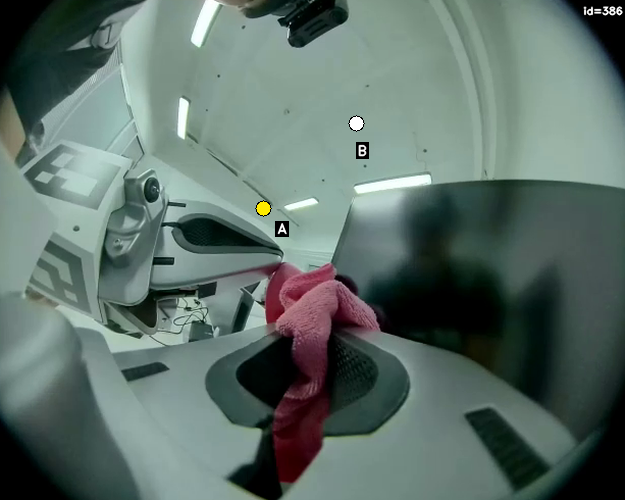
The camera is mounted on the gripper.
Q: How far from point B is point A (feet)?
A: about 12.1 feet
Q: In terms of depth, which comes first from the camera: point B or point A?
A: point B
